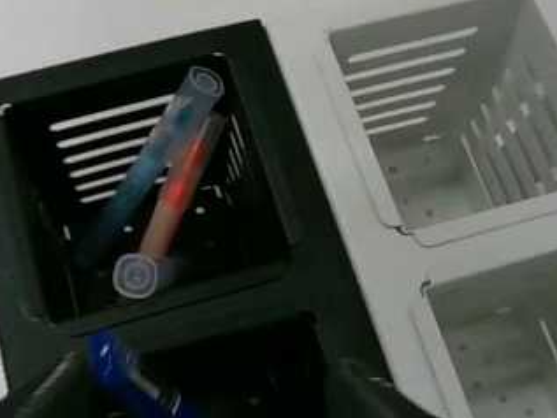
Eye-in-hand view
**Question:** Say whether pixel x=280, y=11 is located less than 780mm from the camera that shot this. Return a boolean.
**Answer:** true

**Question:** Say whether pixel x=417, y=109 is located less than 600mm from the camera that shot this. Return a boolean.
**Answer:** true

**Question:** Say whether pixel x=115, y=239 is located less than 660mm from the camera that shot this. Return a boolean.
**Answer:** true

